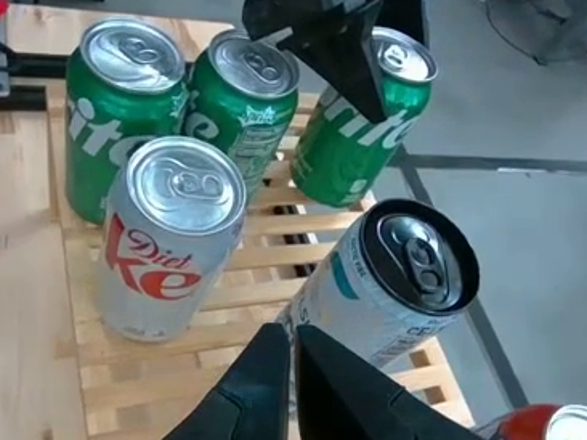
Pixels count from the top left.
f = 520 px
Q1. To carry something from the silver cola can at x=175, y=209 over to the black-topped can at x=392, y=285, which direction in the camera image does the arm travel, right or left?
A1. Right.

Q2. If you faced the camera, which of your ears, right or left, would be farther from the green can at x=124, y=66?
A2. Left.

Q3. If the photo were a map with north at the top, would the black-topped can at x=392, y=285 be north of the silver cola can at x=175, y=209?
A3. No.

